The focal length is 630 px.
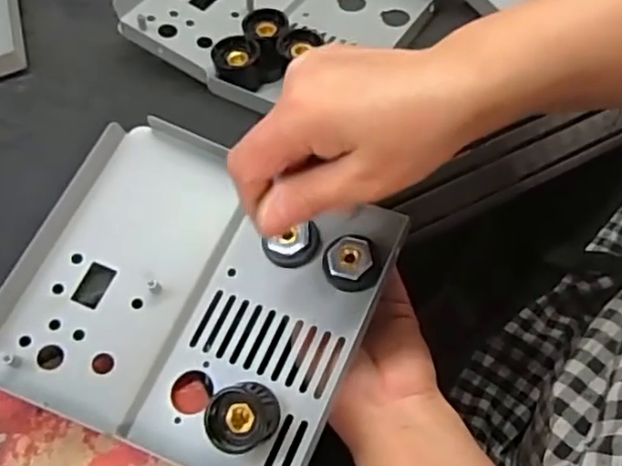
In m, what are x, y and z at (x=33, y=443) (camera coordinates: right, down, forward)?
(-0.134, 0.104, 0.322)

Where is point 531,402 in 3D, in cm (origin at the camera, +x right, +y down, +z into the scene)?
(15.3, 11.8, 41.4)

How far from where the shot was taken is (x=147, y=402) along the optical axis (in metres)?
0.32

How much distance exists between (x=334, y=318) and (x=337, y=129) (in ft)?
0.36

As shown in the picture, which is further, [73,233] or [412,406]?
[73,233]

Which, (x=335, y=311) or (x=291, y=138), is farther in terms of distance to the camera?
(x=335, y=311)

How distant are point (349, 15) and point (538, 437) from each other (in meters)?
0.31

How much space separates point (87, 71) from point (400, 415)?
1.024 ft

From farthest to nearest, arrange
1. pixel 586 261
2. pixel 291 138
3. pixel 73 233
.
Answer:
1. pixel 586 261
2. pixel 73 233
3. pixel 291 138

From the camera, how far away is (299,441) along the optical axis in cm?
29.8

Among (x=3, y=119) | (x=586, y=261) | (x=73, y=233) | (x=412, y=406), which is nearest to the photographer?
(x=412, y=406)

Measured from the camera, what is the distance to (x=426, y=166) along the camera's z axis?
257 millimetres

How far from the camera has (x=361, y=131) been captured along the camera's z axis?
0.813 feet

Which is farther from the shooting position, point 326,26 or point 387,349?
point 326,26

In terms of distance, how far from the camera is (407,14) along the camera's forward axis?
452mm

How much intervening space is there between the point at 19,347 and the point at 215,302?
0.10m

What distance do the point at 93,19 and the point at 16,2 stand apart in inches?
2.14

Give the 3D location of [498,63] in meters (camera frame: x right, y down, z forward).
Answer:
(0.077, -0.069, 0.251)

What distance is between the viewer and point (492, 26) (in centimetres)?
26.6

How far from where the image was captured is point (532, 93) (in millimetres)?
255

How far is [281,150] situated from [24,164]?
0.20 m

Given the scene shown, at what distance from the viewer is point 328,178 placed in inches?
10.13

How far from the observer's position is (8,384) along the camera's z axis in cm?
32.0
